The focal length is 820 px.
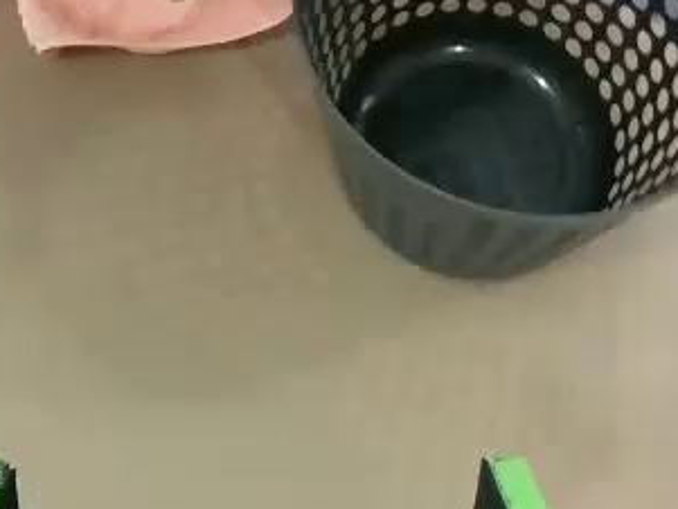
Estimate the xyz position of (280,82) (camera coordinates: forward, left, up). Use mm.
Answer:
(597, 42, 129)

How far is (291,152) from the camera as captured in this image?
581 mm

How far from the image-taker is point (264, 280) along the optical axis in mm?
554

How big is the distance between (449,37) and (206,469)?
1.173 ft

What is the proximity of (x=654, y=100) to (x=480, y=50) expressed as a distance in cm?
15.3

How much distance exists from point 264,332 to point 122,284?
0.344 feet

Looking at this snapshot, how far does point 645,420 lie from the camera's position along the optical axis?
0.534 meters

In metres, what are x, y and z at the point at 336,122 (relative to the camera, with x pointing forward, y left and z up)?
(0.402, 0.000, 0.066)

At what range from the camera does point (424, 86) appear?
598 millimetres

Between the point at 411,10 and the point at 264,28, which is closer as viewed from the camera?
the point at 411,10

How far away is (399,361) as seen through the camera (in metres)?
0.541

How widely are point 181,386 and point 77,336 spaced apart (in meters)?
0.082

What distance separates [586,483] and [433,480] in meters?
0.107

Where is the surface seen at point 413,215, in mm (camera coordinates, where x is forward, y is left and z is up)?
(430, -40, 21)

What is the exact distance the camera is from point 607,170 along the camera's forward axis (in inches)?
22.09

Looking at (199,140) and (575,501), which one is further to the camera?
(199,140)

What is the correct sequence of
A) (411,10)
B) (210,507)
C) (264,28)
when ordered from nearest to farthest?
(210,507)
(411,10)
(264,28)

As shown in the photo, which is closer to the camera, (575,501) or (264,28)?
(575,501)

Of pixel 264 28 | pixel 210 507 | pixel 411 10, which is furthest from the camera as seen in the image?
pixel 264 28

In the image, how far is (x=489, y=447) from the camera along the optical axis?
20.73 inches

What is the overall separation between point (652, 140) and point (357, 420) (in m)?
0.264

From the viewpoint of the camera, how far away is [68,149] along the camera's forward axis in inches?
22.73

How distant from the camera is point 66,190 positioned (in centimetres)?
56.8
